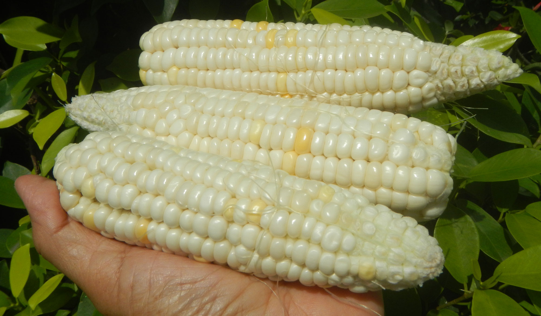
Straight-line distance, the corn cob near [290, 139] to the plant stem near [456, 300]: 12 cm.
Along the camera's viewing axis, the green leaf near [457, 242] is 20 cm out.
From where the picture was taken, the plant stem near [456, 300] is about 20 cm away.
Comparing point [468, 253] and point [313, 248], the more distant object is point [468, 253].
